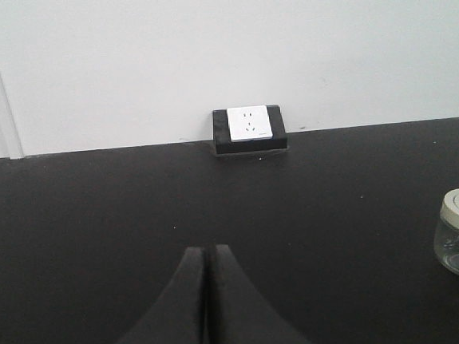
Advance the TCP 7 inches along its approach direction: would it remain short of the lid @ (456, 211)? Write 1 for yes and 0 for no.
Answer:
1
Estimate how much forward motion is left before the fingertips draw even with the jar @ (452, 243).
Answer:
The jar @ (452, 243) is 10 inches ahead.
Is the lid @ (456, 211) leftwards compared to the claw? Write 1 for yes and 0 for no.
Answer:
0
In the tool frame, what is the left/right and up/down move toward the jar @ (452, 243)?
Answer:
To line the gripper up with the jar @ (452, 243) in its own frame, it should move 11 inches to the right and 6 inches down.
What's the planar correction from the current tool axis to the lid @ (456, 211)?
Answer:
The gripper should go 10 inches to the right and 5 inches down.
